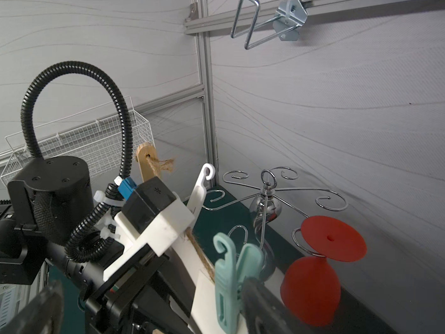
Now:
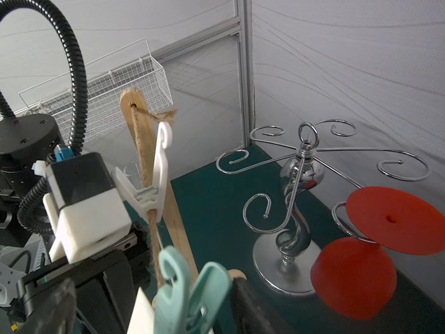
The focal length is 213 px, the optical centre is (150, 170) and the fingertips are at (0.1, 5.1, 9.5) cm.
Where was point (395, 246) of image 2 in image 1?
[336, 256]
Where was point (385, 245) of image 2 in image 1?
[330, 257]
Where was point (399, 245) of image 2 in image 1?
[338, 256]
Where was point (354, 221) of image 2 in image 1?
[308, 241]
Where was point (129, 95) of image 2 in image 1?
[145, 148]
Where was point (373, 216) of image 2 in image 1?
[319, 236]
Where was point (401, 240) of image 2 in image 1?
[338, 252]
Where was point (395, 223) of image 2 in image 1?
[333, 241]
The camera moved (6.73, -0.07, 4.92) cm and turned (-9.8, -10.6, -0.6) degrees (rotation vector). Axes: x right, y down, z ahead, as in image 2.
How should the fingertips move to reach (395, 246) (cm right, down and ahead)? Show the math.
Same point in image 1: (336, 256)
Lens distortion: small, but non-square pixels can throw off triangulation
Depth by eye: about 19.8 cm
Right of the camera: about 22.8 cm
Down from the camera: about 6.6 cm
From the fingertips = (right, down, depth) - fingertips = (22.8, 6.6, 19.8) - (0.1, 5.1, 9.5) = (22.7, 1.5, 10.3) cm
Between the fingers? no
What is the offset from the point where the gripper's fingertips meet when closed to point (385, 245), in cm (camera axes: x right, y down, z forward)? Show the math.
Same point in image 1: (330, 257)
Lens distortion: small, but non-square pixels can throw off triangulation
Depth by eye: about 20.1 cm
Right of the camera: about 22.2 cm
Down from the camera: about 6.6 cm
From the fingertips = (right, down, depth) - fingertips = (22.2, 6.6, 20.1) - (0.1, 5.1, 9.5) = (22.1, 1.5, 10.6) cm
Between the fingers? no
